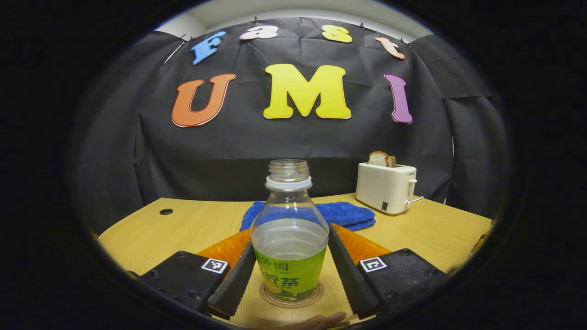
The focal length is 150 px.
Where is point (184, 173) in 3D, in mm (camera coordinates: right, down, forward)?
(-430, 23, 462)

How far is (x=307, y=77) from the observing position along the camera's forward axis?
1.595 feet

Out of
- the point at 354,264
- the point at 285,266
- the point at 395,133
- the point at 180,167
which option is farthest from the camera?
the point at 395,133

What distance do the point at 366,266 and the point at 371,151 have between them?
606 millimetres

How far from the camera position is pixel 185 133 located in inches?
17.50

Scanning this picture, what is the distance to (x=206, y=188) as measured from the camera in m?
0.489

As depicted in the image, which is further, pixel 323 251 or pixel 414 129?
pixel 414 129

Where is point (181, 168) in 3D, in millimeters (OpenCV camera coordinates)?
(-441, 2, 457)

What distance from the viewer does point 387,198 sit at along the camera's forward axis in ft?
1.176

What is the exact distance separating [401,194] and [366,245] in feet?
1.119

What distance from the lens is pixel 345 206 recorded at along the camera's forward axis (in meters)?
0.361

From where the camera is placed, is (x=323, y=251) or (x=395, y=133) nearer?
(x=323, y=251)

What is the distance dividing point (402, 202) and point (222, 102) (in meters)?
0.727

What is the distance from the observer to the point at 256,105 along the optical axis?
478 millimetres

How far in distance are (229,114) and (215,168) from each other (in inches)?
9.14

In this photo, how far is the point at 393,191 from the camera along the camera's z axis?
0.341 metres

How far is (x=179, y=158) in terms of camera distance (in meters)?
0.449
